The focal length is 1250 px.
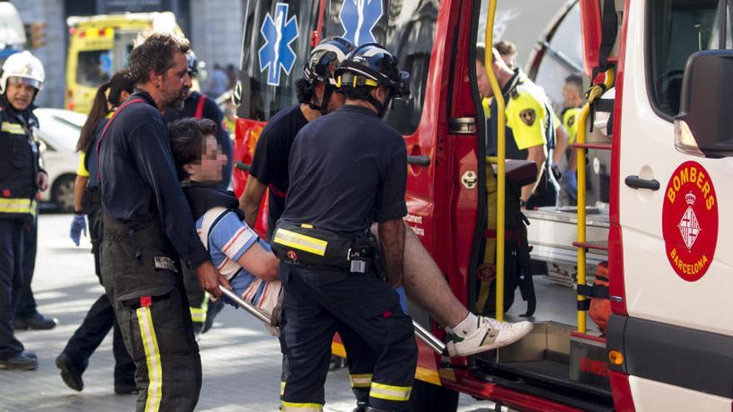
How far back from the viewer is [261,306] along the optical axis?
524cm

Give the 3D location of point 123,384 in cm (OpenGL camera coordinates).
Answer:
(-143, -105, -735)

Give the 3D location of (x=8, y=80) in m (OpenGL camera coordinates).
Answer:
(-2.39, 0.84, -8.35)

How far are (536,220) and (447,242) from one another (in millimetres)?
1187

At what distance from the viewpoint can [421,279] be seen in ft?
17.4

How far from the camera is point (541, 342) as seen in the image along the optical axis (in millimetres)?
5613

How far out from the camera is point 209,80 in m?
29.8

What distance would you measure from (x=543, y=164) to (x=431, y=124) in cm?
275

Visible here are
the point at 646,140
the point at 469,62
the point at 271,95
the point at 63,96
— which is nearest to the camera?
the point at 646,140

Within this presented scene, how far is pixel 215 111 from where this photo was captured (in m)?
8.34

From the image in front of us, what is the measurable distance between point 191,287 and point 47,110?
37.7ft

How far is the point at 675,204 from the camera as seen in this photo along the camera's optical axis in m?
4.17

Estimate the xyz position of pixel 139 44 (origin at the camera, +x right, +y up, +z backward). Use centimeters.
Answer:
(-98, 69, -537)

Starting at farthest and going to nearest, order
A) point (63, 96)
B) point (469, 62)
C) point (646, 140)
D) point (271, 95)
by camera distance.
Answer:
point (63, 96), point (271, 95), point (469, 62), point (646, 140)

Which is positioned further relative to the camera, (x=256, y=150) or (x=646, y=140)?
(x=256, y=150)

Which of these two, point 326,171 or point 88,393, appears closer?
point 326,171

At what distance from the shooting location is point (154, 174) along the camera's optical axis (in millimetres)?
5023

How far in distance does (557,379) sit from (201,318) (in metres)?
3.76

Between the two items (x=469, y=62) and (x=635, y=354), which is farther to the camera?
(x=469, y=62)

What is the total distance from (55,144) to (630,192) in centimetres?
1474

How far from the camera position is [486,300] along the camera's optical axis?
5.73 m

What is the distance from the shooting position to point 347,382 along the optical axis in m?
7.55

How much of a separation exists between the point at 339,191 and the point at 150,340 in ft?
3.48
